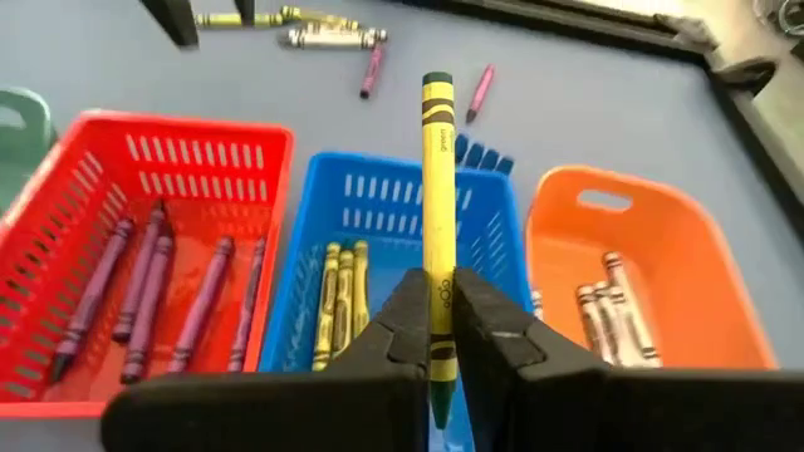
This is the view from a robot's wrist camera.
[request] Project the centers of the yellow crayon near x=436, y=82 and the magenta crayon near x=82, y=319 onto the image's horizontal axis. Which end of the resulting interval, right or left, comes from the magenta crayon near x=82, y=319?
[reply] left
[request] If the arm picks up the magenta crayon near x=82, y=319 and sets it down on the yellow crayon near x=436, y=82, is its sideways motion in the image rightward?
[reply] yes
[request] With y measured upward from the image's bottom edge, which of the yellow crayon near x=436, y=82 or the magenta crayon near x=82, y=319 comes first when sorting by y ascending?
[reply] the magenta crayon
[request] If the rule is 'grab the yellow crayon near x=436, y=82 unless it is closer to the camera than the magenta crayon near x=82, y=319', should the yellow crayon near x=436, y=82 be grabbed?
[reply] no
